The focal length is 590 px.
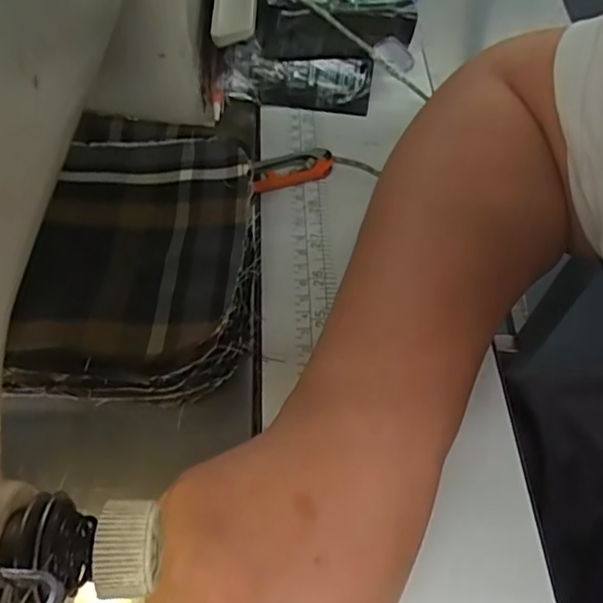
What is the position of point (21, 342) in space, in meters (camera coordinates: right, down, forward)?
(-0.111, 0.016, 0.235)

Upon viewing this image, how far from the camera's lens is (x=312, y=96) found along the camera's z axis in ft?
1.234

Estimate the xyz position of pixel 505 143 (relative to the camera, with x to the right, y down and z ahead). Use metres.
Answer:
(0.089, -0.069, 0.260)

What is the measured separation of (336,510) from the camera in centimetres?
19.2

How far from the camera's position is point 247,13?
0.313 meters

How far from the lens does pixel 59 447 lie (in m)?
0.266

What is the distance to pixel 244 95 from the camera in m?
0.371

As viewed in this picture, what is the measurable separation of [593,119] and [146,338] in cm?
21.4

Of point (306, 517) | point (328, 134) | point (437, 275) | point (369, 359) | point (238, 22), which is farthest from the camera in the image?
point (328, 134)

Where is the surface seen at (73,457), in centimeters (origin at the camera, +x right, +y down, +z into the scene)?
(-10.1, 6.9, 26.4)

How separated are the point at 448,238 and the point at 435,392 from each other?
0.072m

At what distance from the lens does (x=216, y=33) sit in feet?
1.039

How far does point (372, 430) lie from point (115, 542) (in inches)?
4.11

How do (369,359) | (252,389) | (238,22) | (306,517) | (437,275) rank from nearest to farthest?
(306,517)
(369,359)
(437,275)
(252,389)
(238,22)

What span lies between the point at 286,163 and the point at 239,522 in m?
0.219

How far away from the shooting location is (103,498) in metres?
0.254

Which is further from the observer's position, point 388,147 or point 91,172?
point 388,147

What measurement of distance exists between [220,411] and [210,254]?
73mm

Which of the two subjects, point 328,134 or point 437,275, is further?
point 328,134

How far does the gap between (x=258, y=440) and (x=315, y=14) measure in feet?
0.803

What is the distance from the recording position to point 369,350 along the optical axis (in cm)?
21.8

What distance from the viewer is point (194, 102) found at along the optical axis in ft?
1.093

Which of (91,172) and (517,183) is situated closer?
(517,183)
